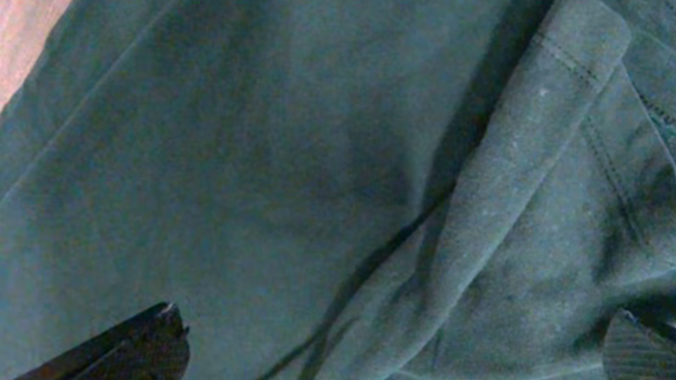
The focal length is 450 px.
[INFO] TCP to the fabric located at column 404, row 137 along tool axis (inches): 5.1
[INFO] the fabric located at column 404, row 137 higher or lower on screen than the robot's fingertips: higher
